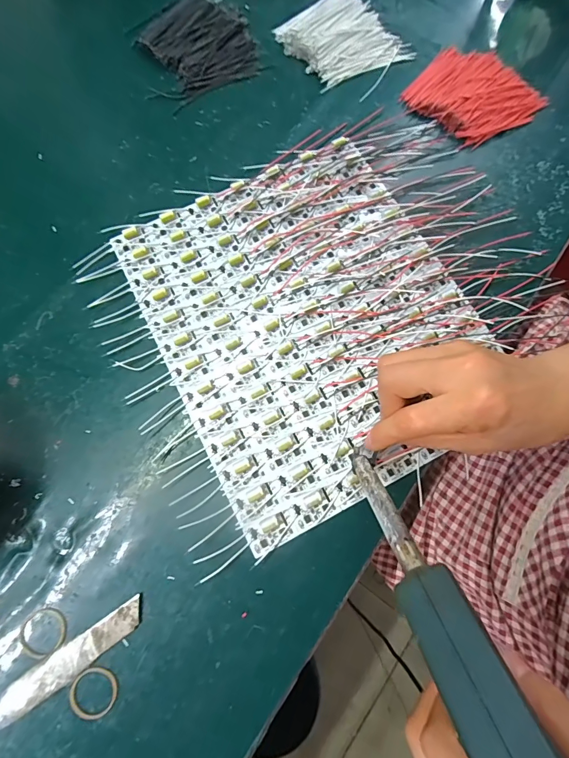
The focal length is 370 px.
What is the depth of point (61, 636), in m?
0.246
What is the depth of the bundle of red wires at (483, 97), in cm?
35.5
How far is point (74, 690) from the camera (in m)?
0.237
